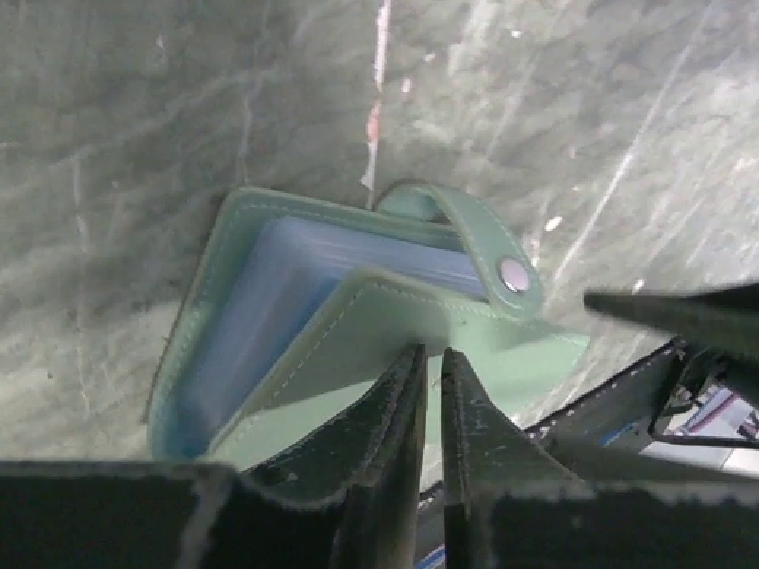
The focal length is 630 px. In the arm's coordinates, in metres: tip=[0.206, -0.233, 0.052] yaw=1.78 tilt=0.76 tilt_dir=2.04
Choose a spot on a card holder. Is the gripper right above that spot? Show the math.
Card holder: at (386, 312)
Going straight down, the gripper lands at: (332, 273)
Error right in the image ~ -0.009 m, ignoring height (the point only appears right of the landing spot because of the viewpoint)
Error up in the image ~ 0.017 m, ignoring height (the point only appears below the landing spot because of the viewpoint)
Image right, in the arm's axes = (cos(yaw), sin(yaw)) = (cos(1.78), sin(1.78)) = (-0.208, 0.978)
Image up, in the arm's axes = (-sin(yaw), cos(yaw)) = (-0.978, -0.208)
Move = error right * image right + error up * image up = -0.009 * (-0.208, 0.978) + 0.017 * (-0.978, -0.208) = (-0.015, -0.012) m
New position = tip + move = (0.206, -0.233) + (-0.015, -0.012) = (0.191, -0.245) m
Length of the move = sqrt((-0.015)**2 + (-0.012)**2) = 0.019 m
Lined up (within 0.02 m)? 0.019 < 0.02, so yes
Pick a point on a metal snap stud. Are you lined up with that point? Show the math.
Metal snap stud: at (514, 276)
Going straight down, the gripper lands at: (332, 273)
Error right in the image ~ 0.028 m
Error up in the image ~ 0.009 m
Image right, in the arm's axes = (cos(yaw), sin(yaw)) = (cos(1.78), sin(1.78)) = (-0.208, 0.978)
Image up, in the arm's axes = (-sin(yaw), cos(yaw)) = (-0.978, -0.208)
Move = error right * image right + error up * image up = 0.028 * (-0.208, 0.978) + 0.009 * (-0.978, -0.208) = (-0.015, 0.026) m
New position = tip + move = (0.206, -0.233) + (-0.015, 0.026) = (0.191, -0.207) m
Length of the move = sqrt((-0.015)**2 + 0.026**2) = 0.030 m
Lined up (within 0.02 m)? 0.030 >= 0.02, so no
